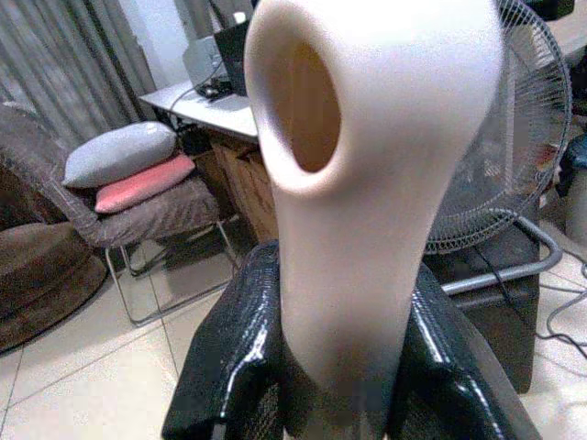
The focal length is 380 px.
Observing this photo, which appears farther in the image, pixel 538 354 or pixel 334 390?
pixel 538 354

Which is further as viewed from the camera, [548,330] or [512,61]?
[548,330]

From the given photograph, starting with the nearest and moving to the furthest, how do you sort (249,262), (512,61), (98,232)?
(249,262) → (512,61) → (98,232)

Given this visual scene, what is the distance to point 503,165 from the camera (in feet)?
2.253

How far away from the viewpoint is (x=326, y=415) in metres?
0.063

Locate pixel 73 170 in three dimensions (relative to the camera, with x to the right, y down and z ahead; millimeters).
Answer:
(-747, -167, 1256)

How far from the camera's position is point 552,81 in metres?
0.655

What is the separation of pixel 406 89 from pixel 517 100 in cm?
74.4

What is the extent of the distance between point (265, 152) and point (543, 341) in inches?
45.03

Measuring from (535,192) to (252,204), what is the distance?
83.7 cm

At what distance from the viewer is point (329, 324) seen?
5.6 cm

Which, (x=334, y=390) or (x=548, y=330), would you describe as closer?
(x=334, y=390)

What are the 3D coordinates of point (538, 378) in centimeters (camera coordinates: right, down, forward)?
(58.3, 37.7, 88.2)

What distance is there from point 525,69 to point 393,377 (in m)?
0.766

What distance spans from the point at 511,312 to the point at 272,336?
2.665 ft

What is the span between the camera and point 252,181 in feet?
3.687

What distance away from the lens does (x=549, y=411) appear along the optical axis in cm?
82.3

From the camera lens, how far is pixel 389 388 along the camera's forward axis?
0.066 m

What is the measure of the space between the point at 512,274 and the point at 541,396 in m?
0.352

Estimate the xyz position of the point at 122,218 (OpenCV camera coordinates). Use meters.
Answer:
(-0.606, -0.005, 1.310)

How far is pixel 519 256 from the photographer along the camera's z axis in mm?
771

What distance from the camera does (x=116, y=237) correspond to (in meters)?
1.276

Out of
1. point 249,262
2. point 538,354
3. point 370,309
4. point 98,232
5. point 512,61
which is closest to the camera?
point 370,309
